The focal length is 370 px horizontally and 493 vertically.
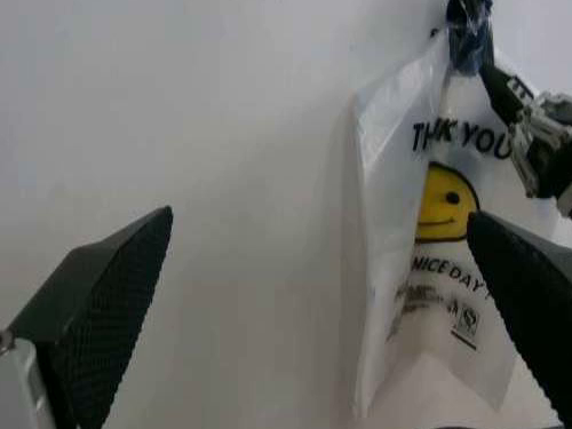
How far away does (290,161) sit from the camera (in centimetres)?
45.4

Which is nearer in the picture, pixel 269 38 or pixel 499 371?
pixel 269 38

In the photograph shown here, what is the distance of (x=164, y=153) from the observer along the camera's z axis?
41.7 cm

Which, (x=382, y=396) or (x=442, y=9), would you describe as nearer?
(x=442, y=9)

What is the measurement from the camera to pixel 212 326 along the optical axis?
0.494 m

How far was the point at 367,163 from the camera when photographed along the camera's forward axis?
0.419m

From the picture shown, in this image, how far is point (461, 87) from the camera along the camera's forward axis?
459 mm

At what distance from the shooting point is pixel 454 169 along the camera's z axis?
491mm

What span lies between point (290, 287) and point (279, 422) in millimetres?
179

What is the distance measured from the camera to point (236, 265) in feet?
1.563

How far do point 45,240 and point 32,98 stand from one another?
4.64 inches

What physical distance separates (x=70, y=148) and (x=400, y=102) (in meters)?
0.365

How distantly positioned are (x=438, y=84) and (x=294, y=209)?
20.5 cm

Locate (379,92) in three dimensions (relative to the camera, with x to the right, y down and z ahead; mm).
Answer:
(109, -107, 431)

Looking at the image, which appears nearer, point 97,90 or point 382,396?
point 97,90

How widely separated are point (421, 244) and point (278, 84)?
26.2 centimetres

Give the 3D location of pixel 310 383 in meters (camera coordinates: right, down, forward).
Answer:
(0.038, 0.193, 0.561)

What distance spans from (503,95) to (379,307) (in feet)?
0.741

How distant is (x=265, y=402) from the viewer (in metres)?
0.551

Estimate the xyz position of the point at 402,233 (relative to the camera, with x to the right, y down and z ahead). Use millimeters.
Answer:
(139, 18, 442)

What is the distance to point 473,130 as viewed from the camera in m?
0.476
